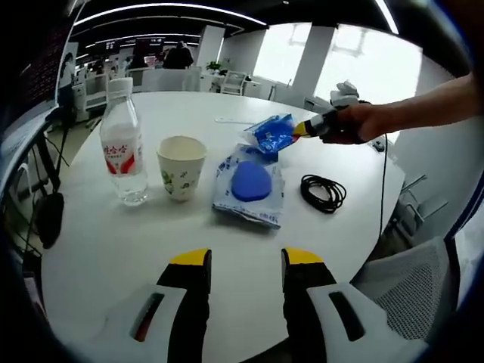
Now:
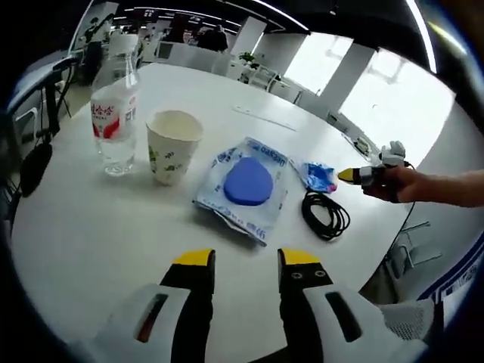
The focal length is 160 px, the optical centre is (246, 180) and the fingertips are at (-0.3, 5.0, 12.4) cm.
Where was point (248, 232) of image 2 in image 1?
[263, 220]
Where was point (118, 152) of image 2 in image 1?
[136, 183]
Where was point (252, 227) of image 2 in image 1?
[265, 216]
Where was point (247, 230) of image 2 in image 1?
[262, 219]
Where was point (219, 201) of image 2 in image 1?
[232, 202]
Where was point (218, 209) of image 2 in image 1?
[234, 208]
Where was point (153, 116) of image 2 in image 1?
[160, 145]
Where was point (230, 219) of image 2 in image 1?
[246, 214]
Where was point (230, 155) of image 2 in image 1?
[228, 163]
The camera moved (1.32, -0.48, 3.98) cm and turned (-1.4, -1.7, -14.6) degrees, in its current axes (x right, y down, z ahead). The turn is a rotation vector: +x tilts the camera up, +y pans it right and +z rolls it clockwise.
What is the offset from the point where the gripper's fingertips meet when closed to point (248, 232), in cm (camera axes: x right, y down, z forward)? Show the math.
In image 1: (263, 220)
Lens distortion: too large to triangulate
Depth ≈ 18.2 cm
Right of the camera ≈ 0.2 cm
Down from the camera ≈ 6.2 cm
From the fingertips = (right, down, depth) - fingertips = (0.2, 6.2, 18.2) - (-0.3, 5.0, 12.4) = (0.5, 1.2, 5.8) cm
Between the fingers? no
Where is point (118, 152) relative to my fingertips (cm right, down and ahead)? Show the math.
In image 1: (136, 183)
Lens distortion: too large to triangulate
Depth ≈ 14.2 cm
Right of the camera ≈ -15.2 cm
Down from the camera ≈ -3.3 cm
From the fingertips = (right, down, depth) - fingertips = (-15.2, -3.3, 14.2) - (-0.3, 5.0, 12.4) = (-14.9, -8.3, 1.8) cm
Between the fingers? no
